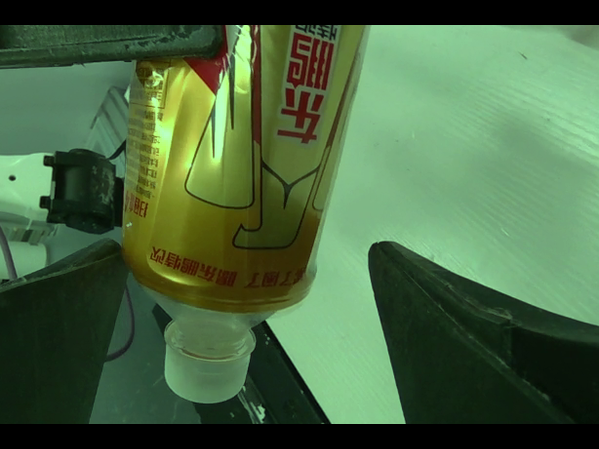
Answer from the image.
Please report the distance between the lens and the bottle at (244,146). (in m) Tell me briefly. About 0.104 meters.
